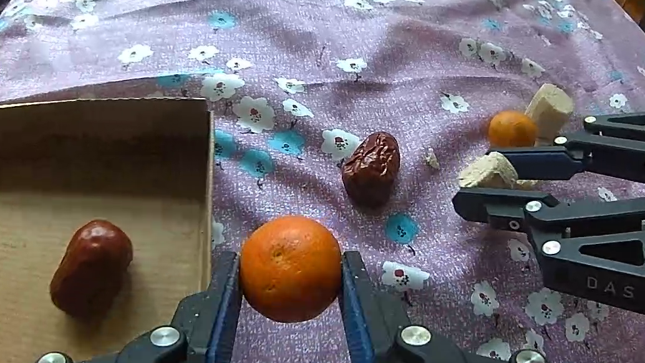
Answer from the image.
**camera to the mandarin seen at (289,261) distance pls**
110 millimeters

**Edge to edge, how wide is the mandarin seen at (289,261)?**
31 millimeters

